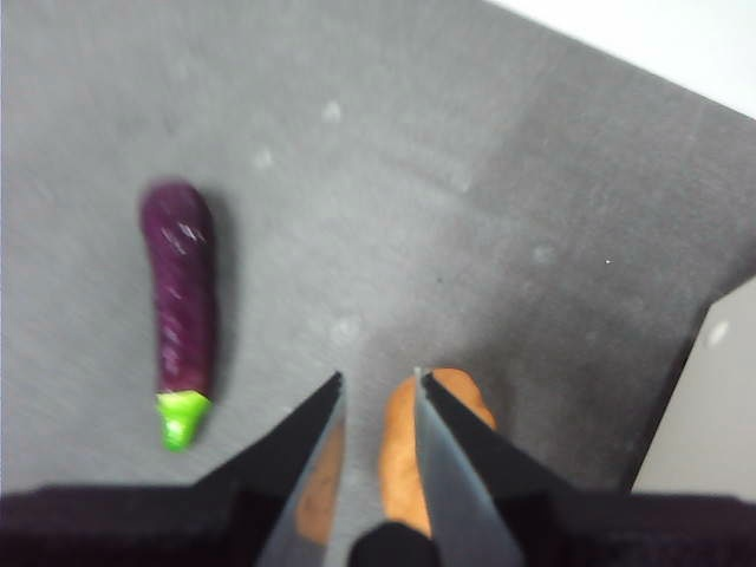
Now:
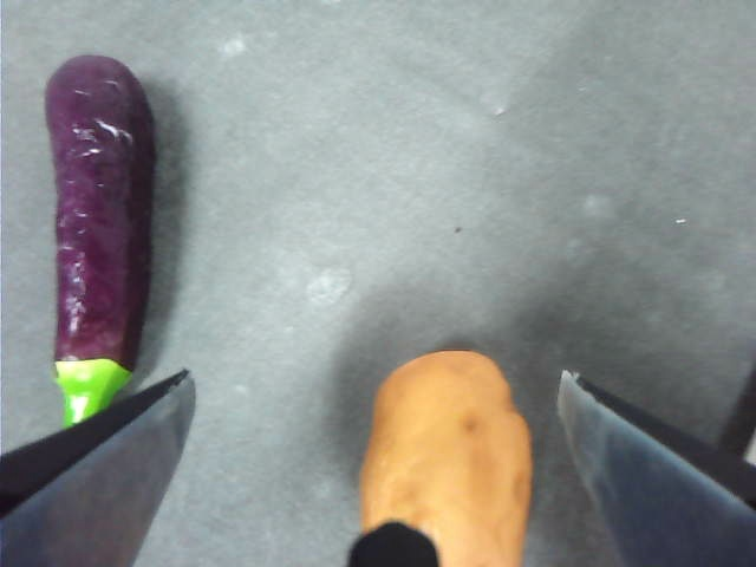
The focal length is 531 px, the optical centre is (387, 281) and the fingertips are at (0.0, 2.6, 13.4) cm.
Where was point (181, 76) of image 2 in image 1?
[228, 183]
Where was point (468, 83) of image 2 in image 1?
[439, 170]
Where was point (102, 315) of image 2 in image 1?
[191, 362]
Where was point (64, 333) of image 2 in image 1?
[166, 376]
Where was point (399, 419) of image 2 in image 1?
[402, 420]
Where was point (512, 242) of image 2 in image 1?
[481, 287]
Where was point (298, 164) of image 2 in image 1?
[317, 242]
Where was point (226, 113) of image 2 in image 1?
[262, 209]
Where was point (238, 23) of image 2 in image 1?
[267, 142]
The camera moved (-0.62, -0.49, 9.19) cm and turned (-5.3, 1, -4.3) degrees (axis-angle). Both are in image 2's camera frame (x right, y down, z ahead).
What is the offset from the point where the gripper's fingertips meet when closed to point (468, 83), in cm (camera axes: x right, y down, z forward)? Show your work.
In image 1: (439, 170)
Lens distortion: small
With the camera's turn undone = (439, 170) rotated by (5.3, -1, 4.3) degrees = (441, 122)
Disparity in y = 122 - 83 = 39 px
Pixels from centre = 122 - 281 = -159 px
Depth = (focal length * move down - pixels from centre * move ahead) / disparity = (531 * (-0.49) - (-159) * 9.19) / 39 = (-260.19 - (-1461.21)) / 39 = 1201.02 / 39 = 30.8 cm
Right of the camera = (x - centre x) * depth / focal length = (468 - 387) * 30.8 / 531 = 4.7 cm
Down from the camera = (y - centre y) * depth / focal length = (83 - 281) * 30.8 / 531 = -11.5 cm
Offset = (right, down, depth) - fingertips = (4.7, -11.5, 30.8) - (0.0, 2.6, 13.4) = (4.7, -14.1, 17.4) cm
Would closing now pinch that exact spot? no
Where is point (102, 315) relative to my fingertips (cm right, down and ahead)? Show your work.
In image 1: (191, 362)
Lens distortion: small
With the camera's turn undone = (191, 362) rotated by (5.3, -1, 4.3) degrees = (178, 298)
Disparity in x = 178 - 102 = 76 px
Pixels from centre = 178 - 387 = -209 px
Depth = (focal length * move right - pixels from centre * move ahead) / disparity = (531 * (-0.62) - (-209) * 9.19) / 76 = (-329.22 - (-1920.71)) / 76 = 1591.49 / 76 = 20.9 cm
Right of the camera = (x - centre x) * depth / focal length = (102 - 387) * 20.9 / 531 = -11.2 cm
Down from the camera = (y - centre y) * depth / focal length = (315 - 281) * 20.9 / 531 = 1.3 cm
Offset = (right, down, depth) - fingertips = (-11.2, 1.3, 20.9) - (0.0, 2.6, 13.4) = (-11.2, -1.3, 7.5) cm
Would closing now pinch that exact spot? no
